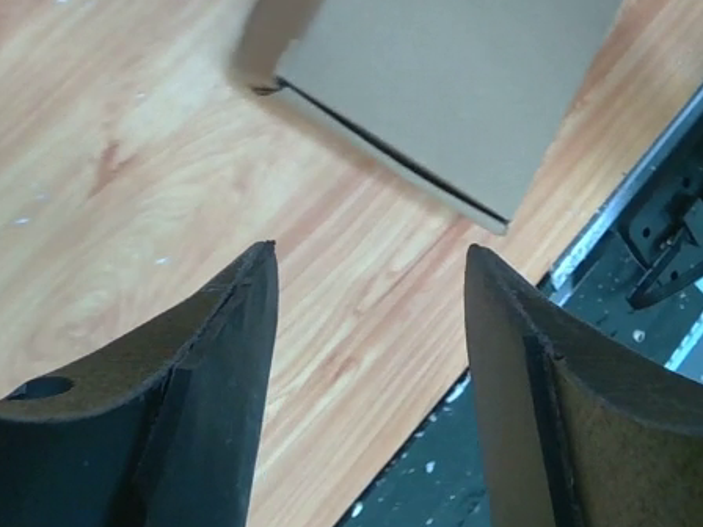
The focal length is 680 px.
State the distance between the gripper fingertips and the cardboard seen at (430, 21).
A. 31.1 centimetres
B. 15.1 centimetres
B
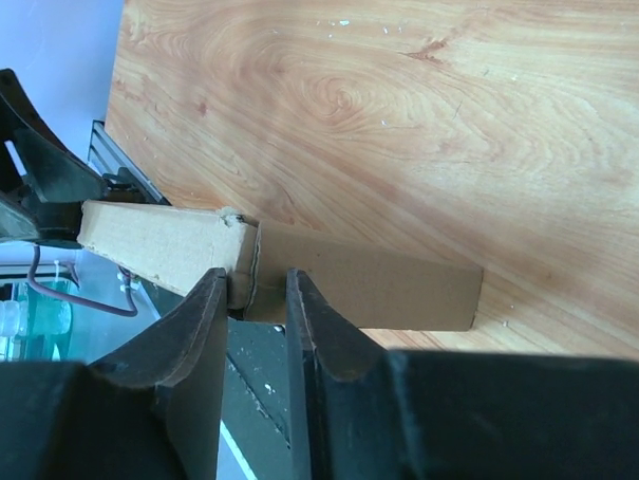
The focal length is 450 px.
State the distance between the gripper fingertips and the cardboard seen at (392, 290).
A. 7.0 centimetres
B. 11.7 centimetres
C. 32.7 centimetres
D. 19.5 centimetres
A
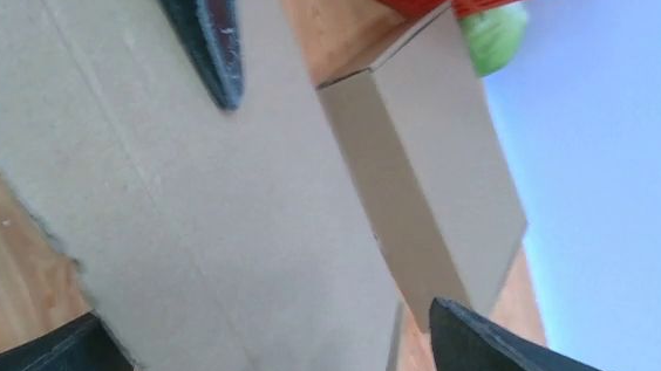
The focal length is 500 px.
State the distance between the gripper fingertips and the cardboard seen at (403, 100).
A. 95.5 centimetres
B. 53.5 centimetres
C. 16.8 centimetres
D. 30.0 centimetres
D
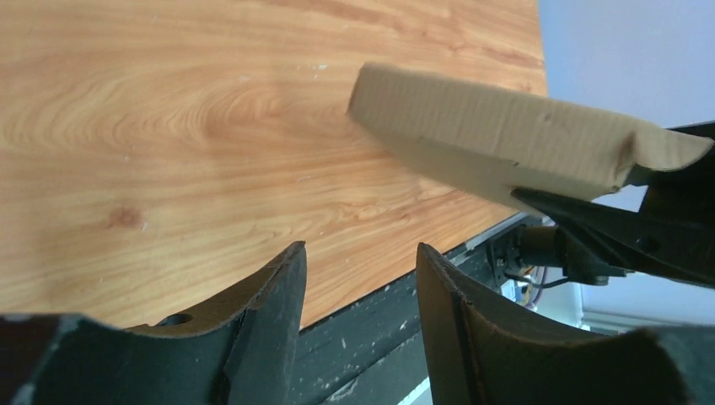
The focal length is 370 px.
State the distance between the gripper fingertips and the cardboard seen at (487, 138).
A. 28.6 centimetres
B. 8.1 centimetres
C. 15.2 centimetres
B
